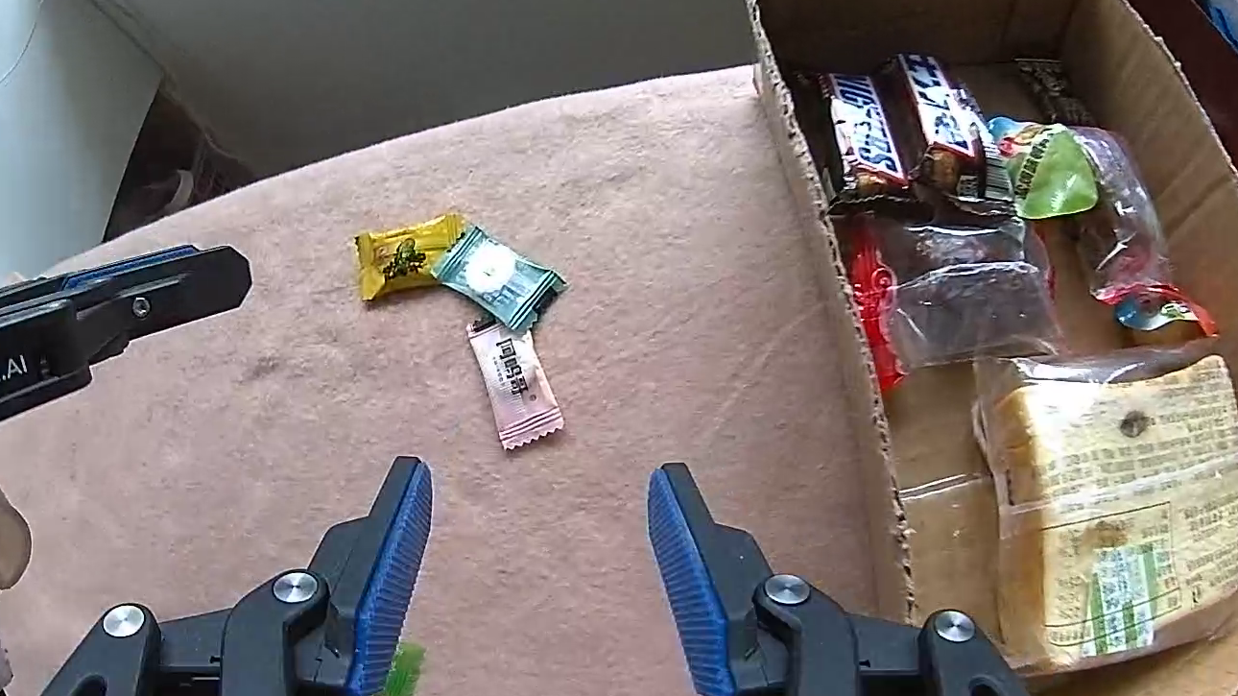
<question>Does the cardboard box located at x=847, y=7 need moving right or left to be centred horizontally in the frame?</question>
<answer>Left</answer>
<question>Is the green packet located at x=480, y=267 too wide to fit between gripper fingers opened all the way to 5.5 centimetres?</question>
<answer>Nope</answer>
<question>where is the green packet located at x=480, y=267 relative to the cardboard box located at x=847, y=7 in camera left/right, up/down, forward/back terms? (Unit: cm)</question>
<answer>Left by 13.6 centimetres; down by 9.6 centimetres; forward by 4.6 centimetres</answer>
